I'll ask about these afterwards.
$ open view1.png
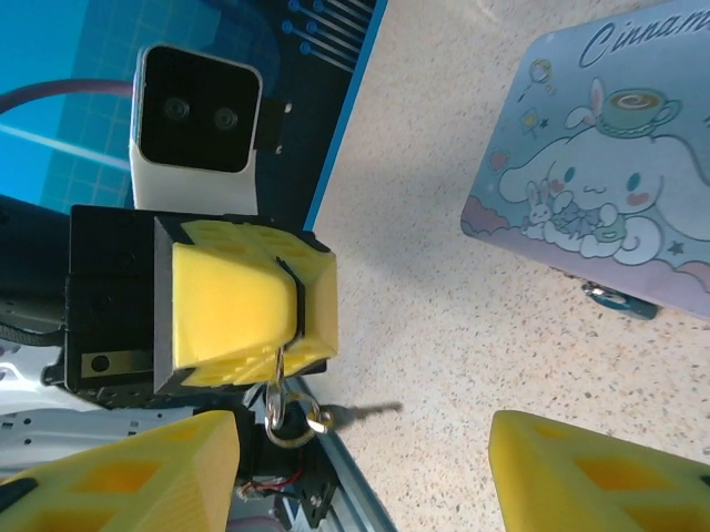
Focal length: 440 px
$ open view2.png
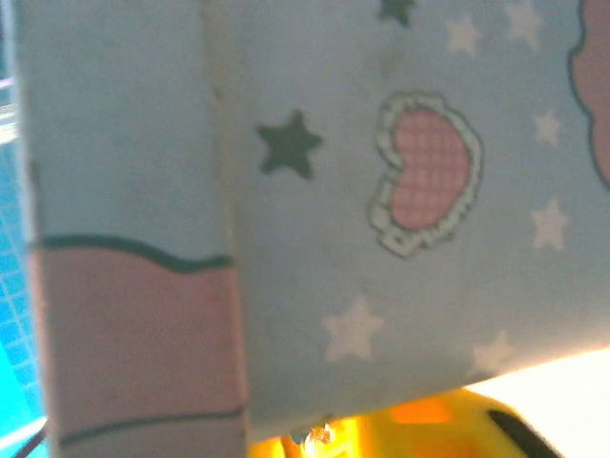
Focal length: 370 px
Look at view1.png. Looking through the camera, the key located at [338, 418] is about 51.1 centimeters away.
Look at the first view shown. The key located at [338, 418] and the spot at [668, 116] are 43.6 centimeters apart.
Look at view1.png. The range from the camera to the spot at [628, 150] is 19.2 centimeters.
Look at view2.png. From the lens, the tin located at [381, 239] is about 6.1 centimeters away.
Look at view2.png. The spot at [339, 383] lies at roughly 6.1 centimeters from the camera.
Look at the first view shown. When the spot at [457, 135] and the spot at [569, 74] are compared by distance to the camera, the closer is the spot at [569, 74].
